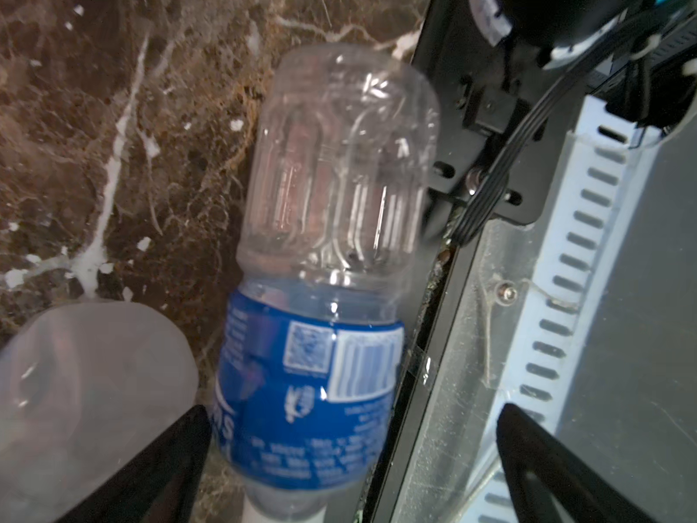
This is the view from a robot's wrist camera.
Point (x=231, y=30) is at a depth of 5.3 inches.
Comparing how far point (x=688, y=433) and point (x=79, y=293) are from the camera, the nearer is point (x=79, y=293).
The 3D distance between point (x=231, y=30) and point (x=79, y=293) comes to 5.3 inches.
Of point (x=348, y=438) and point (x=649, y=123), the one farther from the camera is point (x=649, y=123).
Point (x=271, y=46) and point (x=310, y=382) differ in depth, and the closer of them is point (x=310, y=382).
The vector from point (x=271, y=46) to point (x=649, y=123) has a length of 7.8 inches.
